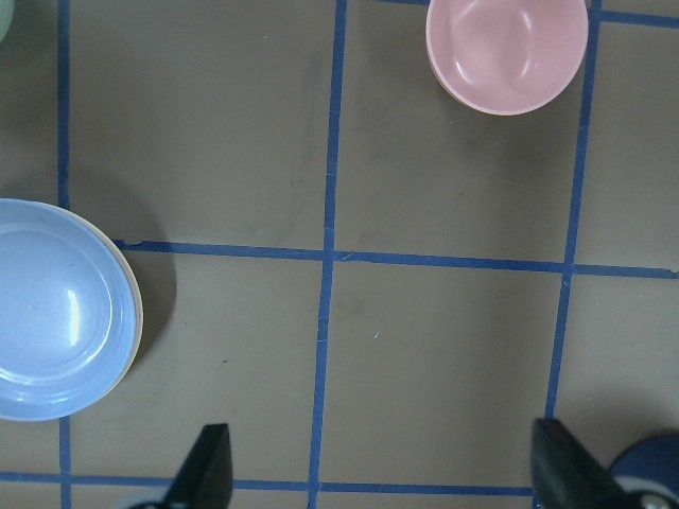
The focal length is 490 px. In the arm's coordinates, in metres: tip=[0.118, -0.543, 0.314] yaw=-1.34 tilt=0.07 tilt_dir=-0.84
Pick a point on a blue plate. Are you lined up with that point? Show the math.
Blue plate: at (69, 291)
Where the gripper would land: (336, 294)
Error right in the picture ≈ -0.242 m
Error up in the picture ≈ 0.012 m
Picture right, in the arm's axes = (cos(yaw), sin(yaw)) = (cos(-1.34), sin(-1.34)) = (0.229, -0.973)
Picture up, in the arm's axes = (-sin(yaw), cos(yaw)) = (0.973, 0.229)
Move = error right × picture right + error up × picture up = -0.242 × (0.229, -0.973) + 0.012 × (0.973, 0.229) = (-0.044, 0.238) m
Target = tip + move = (0.118, -0.543) + (-0.044, 0.238) = (0.074, -0.305) m
Length of the move = √((-0.044)² + 0.238²) = 0.242 m
Lined up (within 0.02 m)? 0.242 ≥ 0.02, so no
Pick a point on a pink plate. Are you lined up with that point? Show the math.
Pink plate: at (503, 55)
Where the gripper would land: (336, 294)
Error right in the picture ≈ 0.155 m
Error up in the picture ≈ 0.216 m
Picture right, in the arm's axes = (cos(yaw), sin(yaw)) = (cos(-1.34), sin(-1.34)) = (0.229, -0.973)
Picture up, in the arm's axes = (-sin(yaw), cos(yaw)) = (0.973, 0.229)
Move = error right × picture right + error up × picture up = 0.155 × (0.229, -0.973) + 0.216 × (0.973, 0.229) = (0.246, -0.101) m
Target = tip + move = (0.118, -0.543) + (0.246, -0.101) = (0.364, -0.644) m
Length of the move = √(0.246² + (-0.101)²) = 0.266 m
Lined up (within 0.02 m)? 0.266 ≥ 0.02, so no
